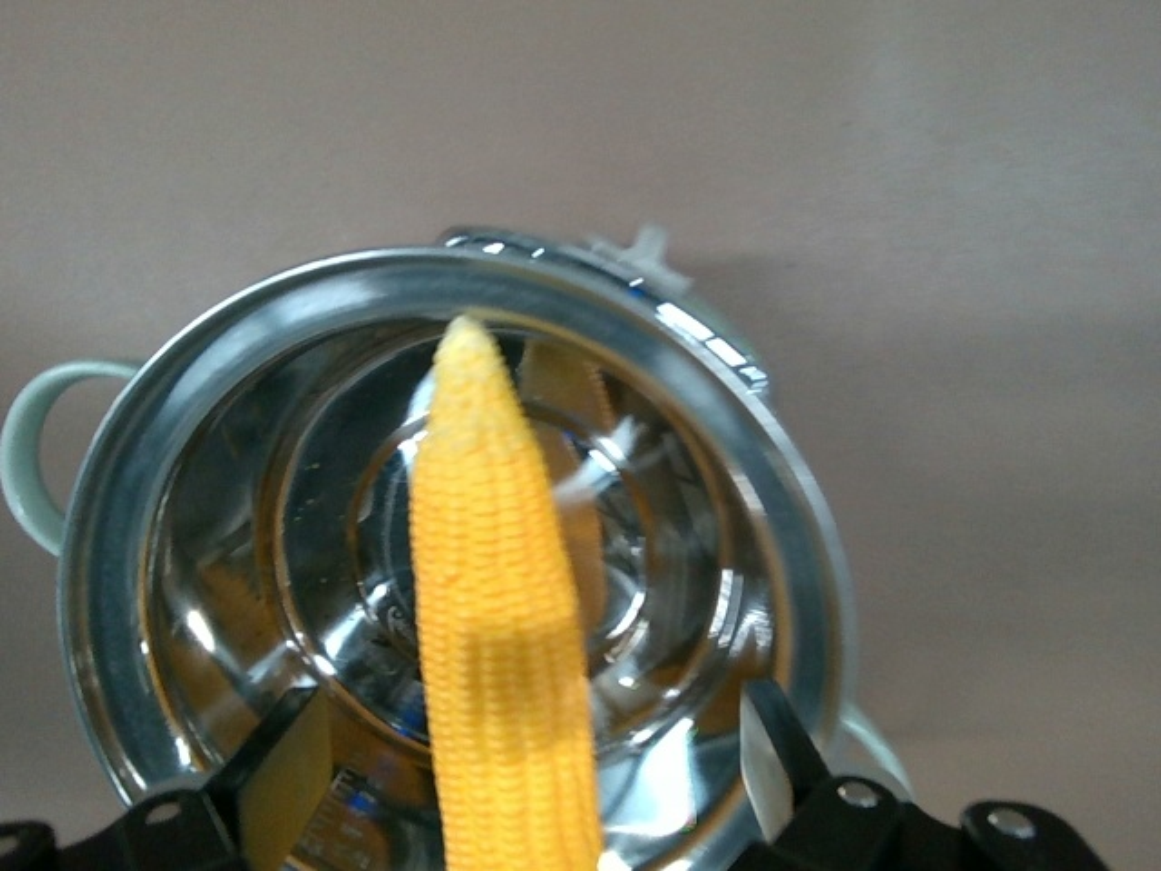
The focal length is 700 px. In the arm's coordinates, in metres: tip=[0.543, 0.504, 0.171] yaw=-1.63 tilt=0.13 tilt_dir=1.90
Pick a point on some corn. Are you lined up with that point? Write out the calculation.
Corn: pixel (492, 547)
Spot straight below the gripper: (557, 639)
Gap right in the picture ≈ -0.017 m
Gap up in the picture ≈ 0.028 m
Picture right, in the arm's axes = (cos(yaw), sin(yaw)) = (cos(-1.63), sin(-1.63)) = (-0.059, -0.998)
Picture up, in the arm's axes = (-sin(yaw), cos(yaw)) = (0.998, -0.059)
Move = gap right * picture right + gap up * picture up = -0.017 * (-0.059, -0.998) + 0.028 * (0.998, -0.059) = (0.029, 0.015) m
Target = tip + move = (0.543, 0.504) + (0.029, 0.015) = (0.572, 0.519) m
Distance to move = sqrt(0.029^2 + 0.015^2) = 0.033 m
Lined up (within 0.02 m)? 0.033 >= 0.02, so no
